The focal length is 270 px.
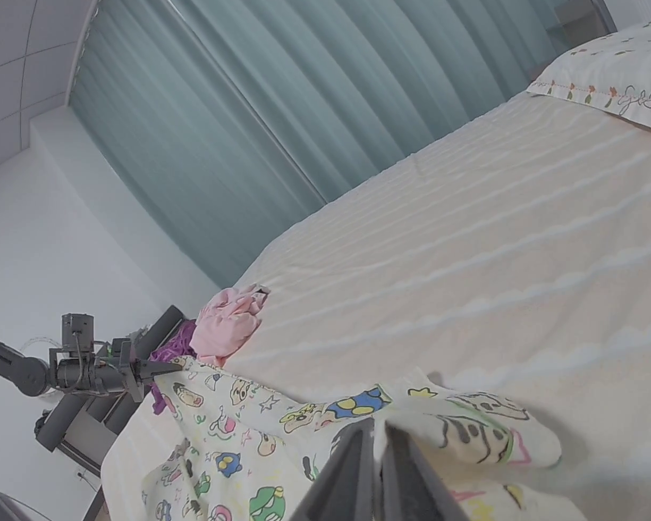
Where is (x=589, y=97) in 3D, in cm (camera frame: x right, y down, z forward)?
(49.9, -33.8, 34.3)

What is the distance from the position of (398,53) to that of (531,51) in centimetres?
63.1

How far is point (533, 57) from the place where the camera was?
2.862ft

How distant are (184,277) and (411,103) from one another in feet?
7.866

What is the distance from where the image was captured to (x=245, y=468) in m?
0.251

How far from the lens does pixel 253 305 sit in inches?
28.65

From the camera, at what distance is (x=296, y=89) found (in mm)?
1370

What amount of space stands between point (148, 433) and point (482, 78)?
1.806 meters

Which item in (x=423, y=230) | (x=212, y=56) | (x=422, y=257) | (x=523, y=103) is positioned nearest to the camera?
(x=422, y=257)

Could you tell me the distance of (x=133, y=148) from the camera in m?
2.094

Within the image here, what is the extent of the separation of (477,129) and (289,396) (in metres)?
0.857

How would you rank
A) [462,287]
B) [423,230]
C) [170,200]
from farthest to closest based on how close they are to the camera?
1. [170,200]
2. [423,230]
3. [462,287]

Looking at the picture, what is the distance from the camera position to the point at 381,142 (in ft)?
4.460

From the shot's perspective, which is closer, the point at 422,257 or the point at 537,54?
the point at 422,257

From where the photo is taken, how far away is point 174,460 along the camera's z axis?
34.9 cm

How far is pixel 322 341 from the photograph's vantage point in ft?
1.240

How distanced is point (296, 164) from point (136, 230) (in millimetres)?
1766

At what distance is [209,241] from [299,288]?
6.436 feet

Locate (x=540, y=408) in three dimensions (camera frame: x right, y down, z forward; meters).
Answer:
(0.130, 0.091, 0.123)

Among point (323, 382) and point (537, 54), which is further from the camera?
point (537, 54)

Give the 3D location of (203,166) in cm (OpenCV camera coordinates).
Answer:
(-89.4, -67.9, 190.2)

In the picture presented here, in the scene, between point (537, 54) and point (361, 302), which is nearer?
point (361, 302)

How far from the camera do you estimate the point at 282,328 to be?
20.49 inches
